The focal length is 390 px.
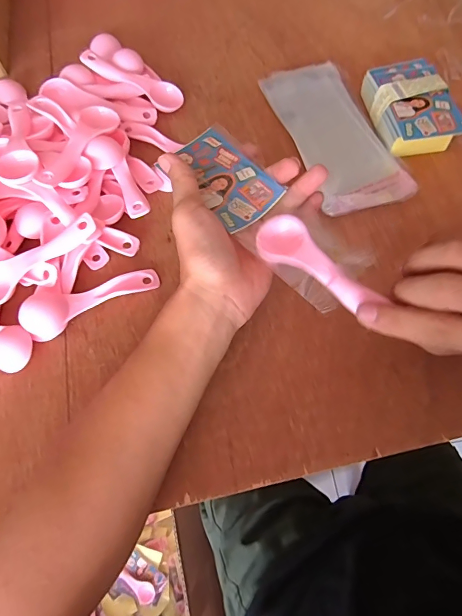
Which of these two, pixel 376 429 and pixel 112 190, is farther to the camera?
pixel 112 190

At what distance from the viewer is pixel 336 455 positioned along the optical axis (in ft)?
0.959

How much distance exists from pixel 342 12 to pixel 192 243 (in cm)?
45.0

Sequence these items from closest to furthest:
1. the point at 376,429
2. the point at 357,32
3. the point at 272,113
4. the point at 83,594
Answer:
the point at 83,594, the point at 376,429, the point at 272,113, the point at 357,32

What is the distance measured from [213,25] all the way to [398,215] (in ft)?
1.169

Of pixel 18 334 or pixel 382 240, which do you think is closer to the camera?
pixel 18 334

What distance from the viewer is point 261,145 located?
41.5 cm

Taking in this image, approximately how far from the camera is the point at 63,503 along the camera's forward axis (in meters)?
0.224

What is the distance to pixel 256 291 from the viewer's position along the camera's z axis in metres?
0.290

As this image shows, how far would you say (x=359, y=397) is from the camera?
1.007 feet

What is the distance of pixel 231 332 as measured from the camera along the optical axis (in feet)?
0.921

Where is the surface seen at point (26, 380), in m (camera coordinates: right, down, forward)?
(-0.167, 0.059, 0.321)

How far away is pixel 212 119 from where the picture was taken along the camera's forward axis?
0.430m

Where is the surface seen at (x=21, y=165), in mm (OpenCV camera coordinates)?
(-187, -127, 347)

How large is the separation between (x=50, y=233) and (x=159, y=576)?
0.842m

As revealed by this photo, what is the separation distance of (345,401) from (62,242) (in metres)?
0.264

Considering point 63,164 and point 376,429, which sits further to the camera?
point 63,164

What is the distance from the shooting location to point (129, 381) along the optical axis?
0.261m

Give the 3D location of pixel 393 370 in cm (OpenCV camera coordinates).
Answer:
(13.0, 5.0, 31.4)

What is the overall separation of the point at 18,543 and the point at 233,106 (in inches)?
17.08

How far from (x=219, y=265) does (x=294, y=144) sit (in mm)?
212

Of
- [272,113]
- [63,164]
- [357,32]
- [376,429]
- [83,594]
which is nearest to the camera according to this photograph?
[83,594]

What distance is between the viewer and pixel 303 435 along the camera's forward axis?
29.8cm
